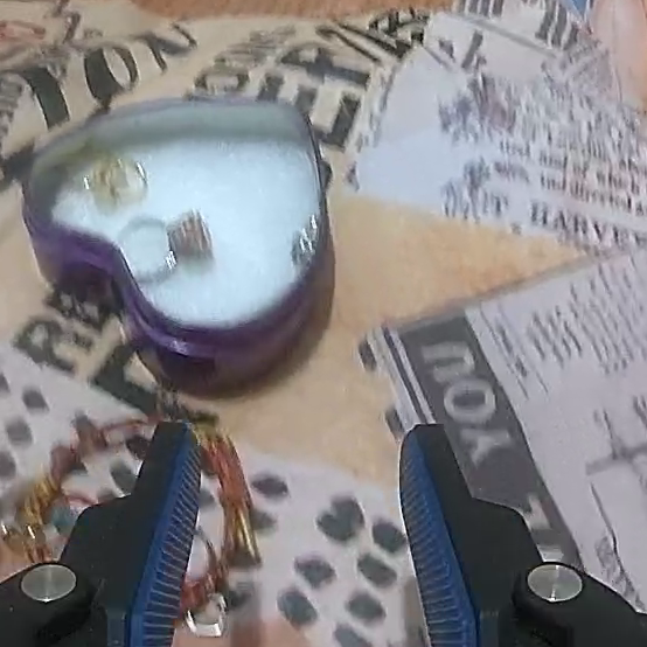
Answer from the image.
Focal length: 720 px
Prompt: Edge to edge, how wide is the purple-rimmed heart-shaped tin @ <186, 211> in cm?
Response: about 9.5 cm

